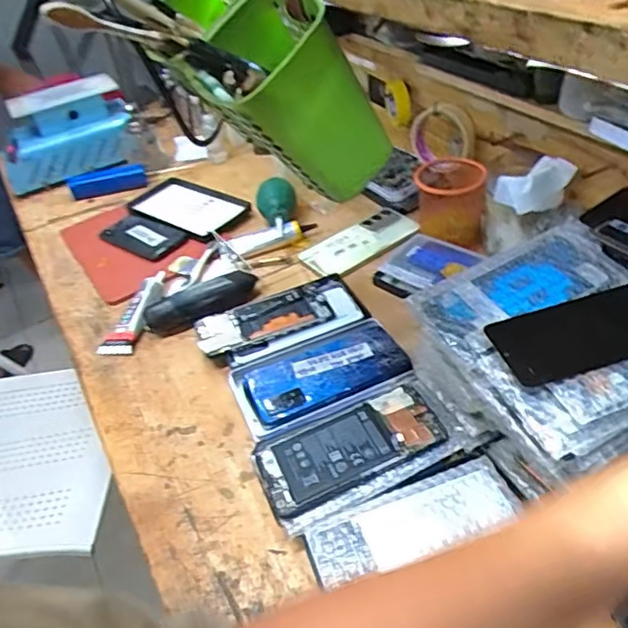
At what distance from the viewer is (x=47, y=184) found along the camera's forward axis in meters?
0.956

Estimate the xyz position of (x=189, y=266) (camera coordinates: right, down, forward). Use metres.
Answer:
(-0.165, -0.062, 0.770)

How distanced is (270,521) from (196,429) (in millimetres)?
128

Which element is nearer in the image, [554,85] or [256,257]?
[554,85]

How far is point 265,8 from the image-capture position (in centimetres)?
37.6

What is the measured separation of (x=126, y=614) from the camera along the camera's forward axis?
0.284 metres

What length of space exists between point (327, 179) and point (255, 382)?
0.265m

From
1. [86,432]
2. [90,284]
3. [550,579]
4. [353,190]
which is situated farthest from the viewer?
[86,432]

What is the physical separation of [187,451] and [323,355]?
0.166 m

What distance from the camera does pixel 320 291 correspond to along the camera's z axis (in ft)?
2.283

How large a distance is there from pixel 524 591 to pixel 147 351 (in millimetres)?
523

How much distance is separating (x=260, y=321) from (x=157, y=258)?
217mm

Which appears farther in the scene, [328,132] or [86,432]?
[86,432]

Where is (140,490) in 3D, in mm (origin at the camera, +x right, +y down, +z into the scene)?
(-157, 160, 530)

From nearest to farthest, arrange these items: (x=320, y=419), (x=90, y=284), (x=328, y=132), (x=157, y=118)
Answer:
(x=328, y=132) < (x=320, y=419) < (x=90, y=284) < (x=157, y=118)

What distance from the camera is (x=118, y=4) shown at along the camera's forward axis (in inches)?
17.11

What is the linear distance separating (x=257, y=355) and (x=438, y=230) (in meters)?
0.281

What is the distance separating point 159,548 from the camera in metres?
0.487

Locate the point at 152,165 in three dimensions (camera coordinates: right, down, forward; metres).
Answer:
(-0.271, -0.249, 0.984)

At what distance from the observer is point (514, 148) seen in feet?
2.250

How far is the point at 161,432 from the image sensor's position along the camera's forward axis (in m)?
0.578

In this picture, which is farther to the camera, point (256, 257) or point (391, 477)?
point (256, 257)

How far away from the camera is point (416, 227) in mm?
776
